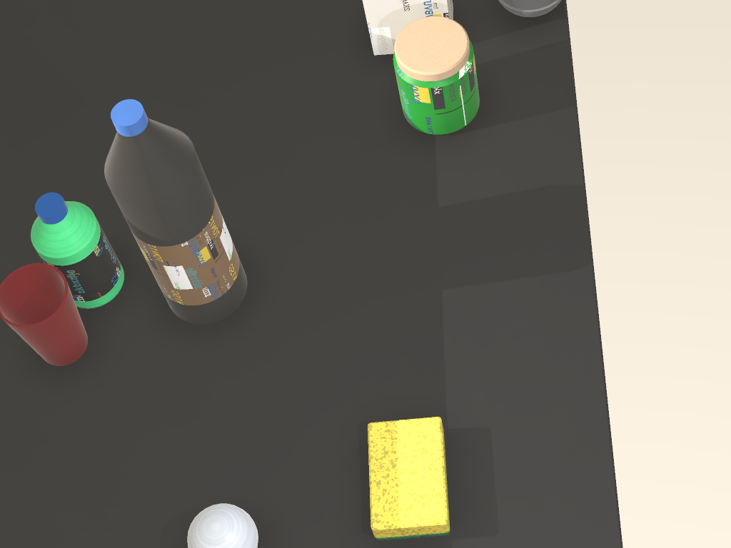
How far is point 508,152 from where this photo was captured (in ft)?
5.394

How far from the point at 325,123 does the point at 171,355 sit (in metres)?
0.325

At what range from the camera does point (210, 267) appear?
1.508 metres

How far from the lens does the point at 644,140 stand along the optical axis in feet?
8.295

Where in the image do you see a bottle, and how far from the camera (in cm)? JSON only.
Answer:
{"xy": [173, 216], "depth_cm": 141.6}

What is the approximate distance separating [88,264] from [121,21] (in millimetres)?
400

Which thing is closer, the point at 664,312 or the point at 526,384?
the point at 526,384

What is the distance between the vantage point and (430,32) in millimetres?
1605

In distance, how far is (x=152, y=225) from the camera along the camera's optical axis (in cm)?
142.4

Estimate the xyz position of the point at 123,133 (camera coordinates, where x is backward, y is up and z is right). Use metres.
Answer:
(-1.348, 0.126, -0.216)

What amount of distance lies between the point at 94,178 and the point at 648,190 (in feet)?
3.579

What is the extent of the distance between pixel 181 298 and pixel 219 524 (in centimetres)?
26.0

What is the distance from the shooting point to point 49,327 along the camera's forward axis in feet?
4.927

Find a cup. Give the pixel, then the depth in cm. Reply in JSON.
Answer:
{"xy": [36, 304], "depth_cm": 157.0}

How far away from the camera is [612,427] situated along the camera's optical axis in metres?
2.270

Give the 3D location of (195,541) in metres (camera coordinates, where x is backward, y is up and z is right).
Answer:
(-1.398, -0.248, -0.158)

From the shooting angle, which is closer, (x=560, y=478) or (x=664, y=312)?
(x=560, y=478)

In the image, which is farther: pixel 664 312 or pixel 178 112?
pixel 664 312

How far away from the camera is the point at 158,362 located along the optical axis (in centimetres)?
157.0
